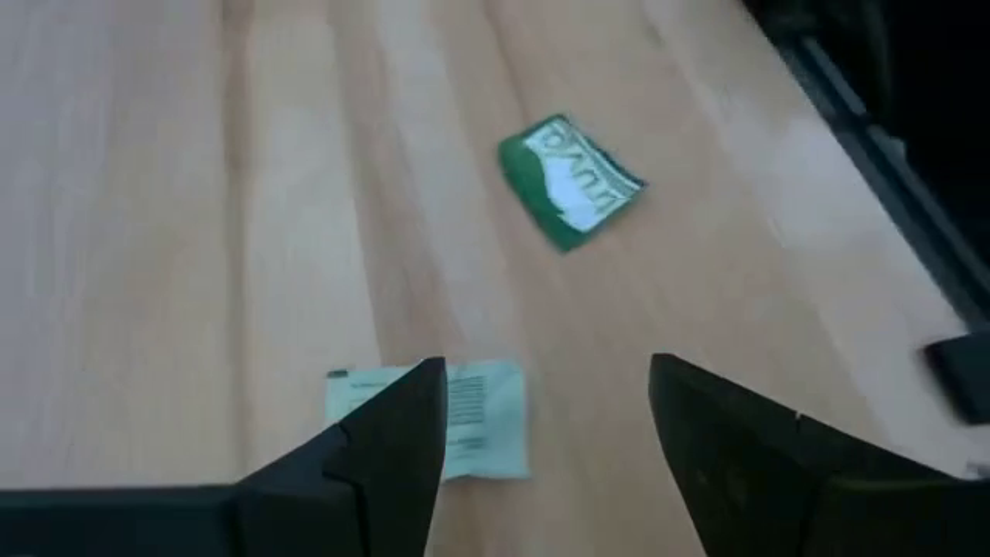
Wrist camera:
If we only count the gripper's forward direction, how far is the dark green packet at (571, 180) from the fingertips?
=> About 9 centimetres.
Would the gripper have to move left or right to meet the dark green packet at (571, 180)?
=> right
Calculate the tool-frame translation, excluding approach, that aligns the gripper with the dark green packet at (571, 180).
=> Right by 2 centimetres; up by 3 centimetres.
